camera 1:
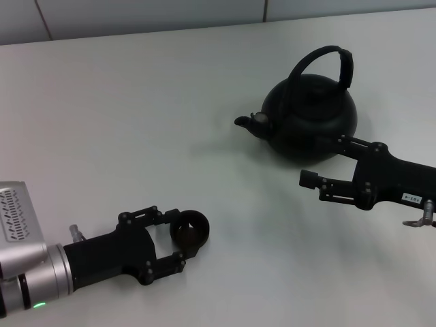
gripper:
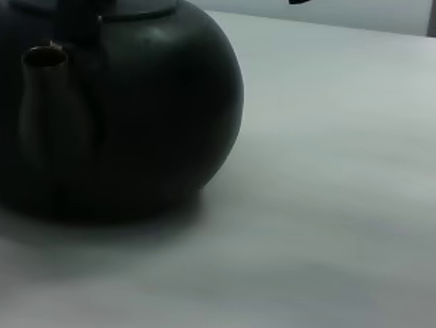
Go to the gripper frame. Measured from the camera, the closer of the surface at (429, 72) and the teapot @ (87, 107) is the teapot @ (87, 107).
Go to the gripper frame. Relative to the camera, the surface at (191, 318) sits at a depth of 30.7 cm.
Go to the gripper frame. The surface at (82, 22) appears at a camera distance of 32.4 cm.
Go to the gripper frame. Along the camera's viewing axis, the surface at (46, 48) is 27.8 cm out.
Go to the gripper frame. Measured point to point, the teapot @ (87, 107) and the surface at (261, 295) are 9.4 cm apart.
